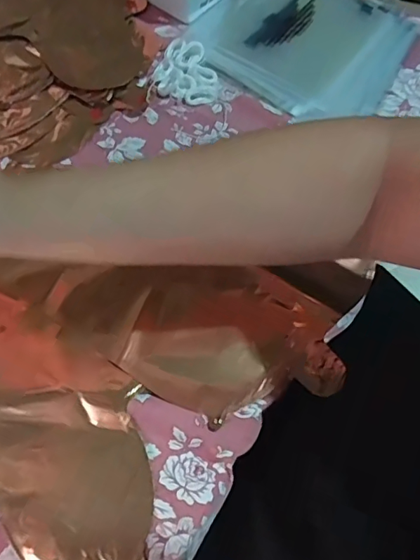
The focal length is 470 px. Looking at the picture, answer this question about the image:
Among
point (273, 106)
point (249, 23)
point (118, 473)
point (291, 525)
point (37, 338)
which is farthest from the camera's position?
point (249, 23)

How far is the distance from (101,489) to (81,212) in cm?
22.5

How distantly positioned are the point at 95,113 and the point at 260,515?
1.489 ft

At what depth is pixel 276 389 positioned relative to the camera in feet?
1.40

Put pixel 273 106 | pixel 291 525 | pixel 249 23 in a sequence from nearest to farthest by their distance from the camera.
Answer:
pixel 291 525
pixel 273 106
pixel 249 23

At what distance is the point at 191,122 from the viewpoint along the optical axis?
54.8 cm

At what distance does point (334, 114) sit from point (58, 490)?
476 mm

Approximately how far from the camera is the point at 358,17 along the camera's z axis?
0.60 metres

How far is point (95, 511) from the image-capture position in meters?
0.38

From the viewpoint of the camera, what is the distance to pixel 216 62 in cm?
57.5

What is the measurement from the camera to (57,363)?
0.43 metres

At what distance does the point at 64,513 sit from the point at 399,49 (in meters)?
0.65

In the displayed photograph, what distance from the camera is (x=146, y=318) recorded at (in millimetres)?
509

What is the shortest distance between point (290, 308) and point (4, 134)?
14.91 inches

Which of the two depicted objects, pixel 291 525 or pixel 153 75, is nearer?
pixel 291 525

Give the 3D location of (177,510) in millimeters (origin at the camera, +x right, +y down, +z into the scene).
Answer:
(-25, 181, 385)

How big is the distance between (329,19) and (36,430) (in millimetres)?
589

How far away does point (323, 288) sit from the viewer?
45.8cm

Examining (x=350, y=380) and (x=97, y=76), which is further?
(x=97, y=76)

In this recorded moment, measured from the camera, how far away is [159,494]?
15.39 inches

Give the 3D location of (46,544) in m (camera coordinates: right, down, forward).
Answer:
(-0.124, 0.201, 0.376)

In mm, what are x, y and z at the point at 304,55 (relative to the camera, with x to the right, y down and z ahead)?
(120, -283, 582)

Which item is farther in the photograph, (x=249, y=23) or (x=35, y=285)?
(x=249, y=23)
